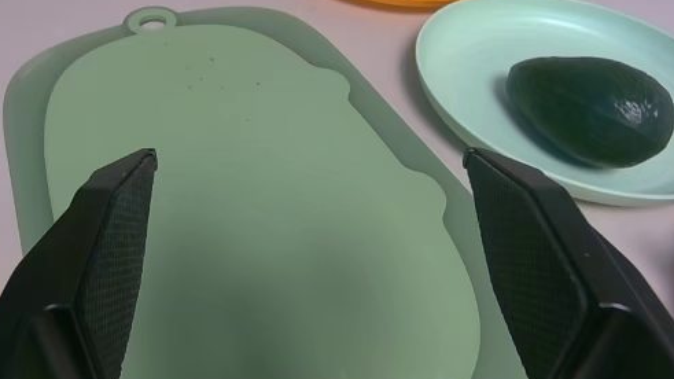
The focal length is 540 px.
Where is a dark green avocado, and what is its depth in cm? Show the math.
Position in the image: (600, 109)
Edges: (590, 58), (590, 164)
Span in the image = 164 - 58 = 106 px
True span: about 5.6 cm
Depth = focal length * true span / span in the image = 540 * 5.6 / 106 = 28.5 cm
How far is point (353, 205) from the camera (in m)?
0.271
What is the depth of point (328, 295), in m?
0.236
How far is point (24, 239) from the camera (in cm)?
25.1
